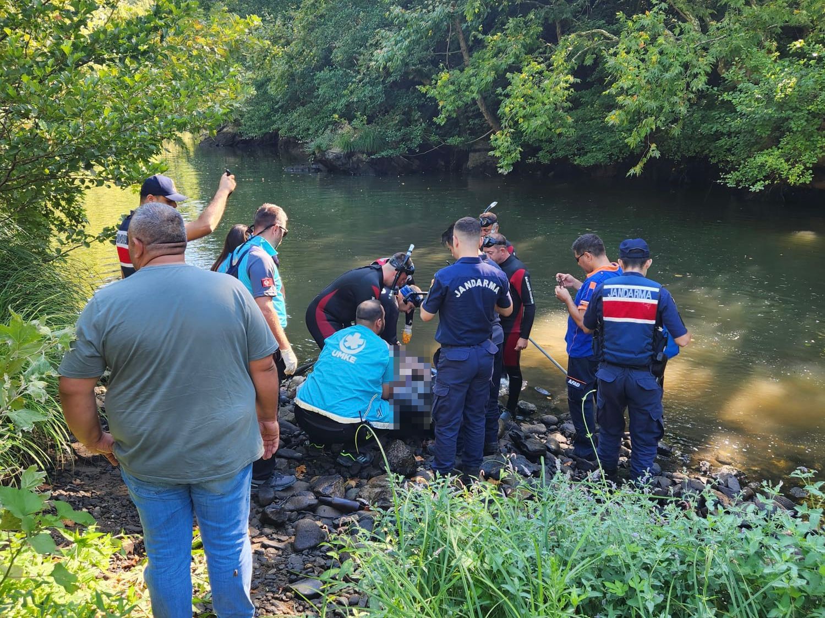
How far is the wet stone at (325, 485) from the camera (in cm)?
437.9
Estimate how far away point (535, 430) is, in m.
5.906
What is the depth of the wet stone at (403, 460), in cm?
467.6
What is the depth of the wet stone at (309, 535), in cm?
371.7
